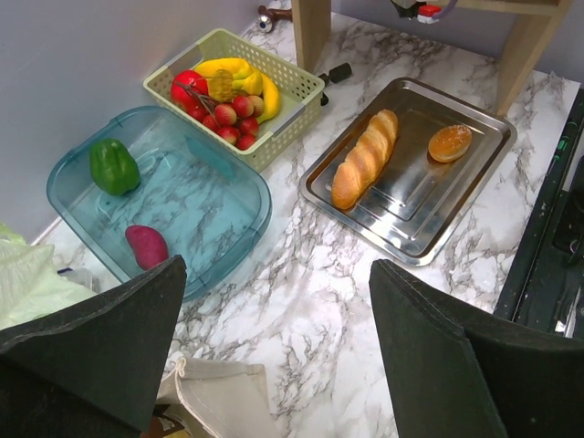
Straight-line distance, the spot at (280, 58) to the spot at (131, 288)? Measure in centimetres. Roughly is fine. 66 cm
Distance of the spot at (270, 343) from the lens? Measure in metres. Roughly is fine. 0.51 m
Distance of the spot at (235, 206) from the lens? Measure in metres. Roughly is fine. 0.63 m
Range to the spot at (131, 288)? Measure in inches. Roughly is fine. 4 in
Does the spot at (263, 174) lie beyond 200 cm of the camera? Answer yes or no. no
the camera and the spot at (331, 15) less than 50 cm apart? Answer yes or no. no
